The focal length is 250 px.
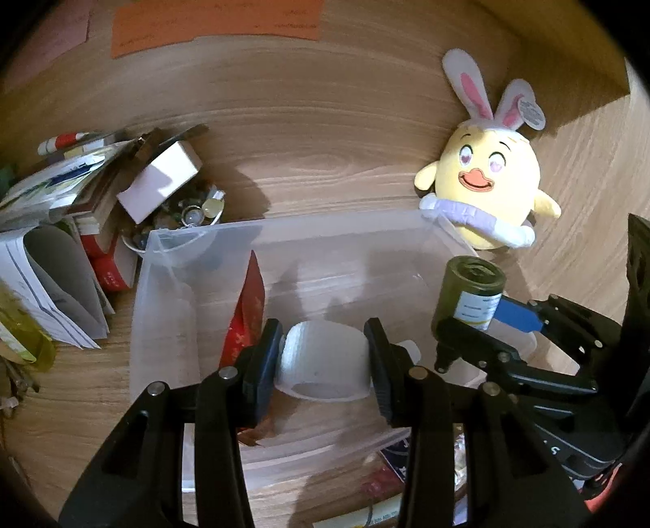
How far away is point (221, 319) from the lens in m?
0.196

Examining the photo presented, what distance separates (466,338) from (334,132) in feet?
0.828

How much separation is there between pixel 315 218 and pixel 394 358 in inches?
5.03

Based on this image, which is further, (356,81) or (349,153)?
(349,153)

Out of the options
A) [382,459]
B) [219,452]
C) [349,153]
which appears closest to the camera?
[219,452]

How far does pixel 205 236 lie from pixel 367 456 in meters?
0.198

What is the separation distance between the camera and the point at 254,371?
78 millimetres

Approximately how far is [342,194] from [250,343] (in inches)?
9.99

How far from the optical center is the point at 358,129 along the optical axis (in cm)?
27.1

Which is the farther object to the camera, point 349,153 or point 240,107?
point 349,153

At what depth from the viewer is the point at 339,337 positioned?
0.304 feet

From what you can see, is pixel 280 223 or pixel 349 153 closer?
pixel 280 223

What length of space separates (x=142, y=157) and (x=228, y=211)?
0.146 m

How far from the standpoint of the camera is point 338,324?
0.096 m

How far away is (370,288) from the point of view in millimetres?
244

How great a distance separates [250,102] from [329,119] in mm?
91

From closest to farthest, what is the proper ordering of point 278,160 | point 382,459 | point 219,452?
point 219,452
point 382,459
point 278,160

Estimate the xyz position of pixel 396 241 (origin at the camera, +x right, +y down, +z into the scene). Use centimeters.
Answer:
(7.2, -2.0, 24.1)

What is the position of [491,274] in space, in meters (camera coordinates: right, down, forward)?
(0.103, 0.008, 0.128)

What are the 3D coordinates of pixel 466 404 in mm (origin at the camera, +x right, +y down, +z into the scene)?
(47, 47, 63)

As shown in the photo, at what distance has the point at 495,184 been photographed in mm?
234

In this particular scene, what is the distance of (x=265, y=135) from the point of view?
0.239 metres

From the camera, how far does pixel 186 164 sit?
0.546 ft
